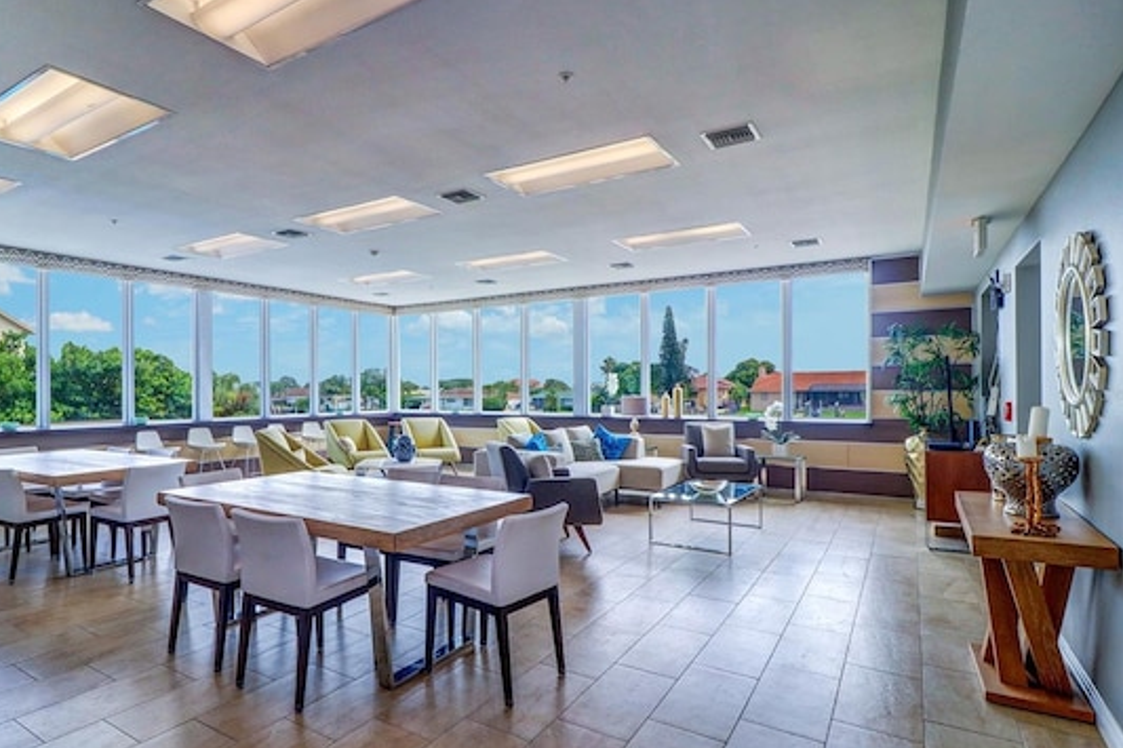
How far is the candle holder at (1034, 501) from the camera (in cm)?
268.0
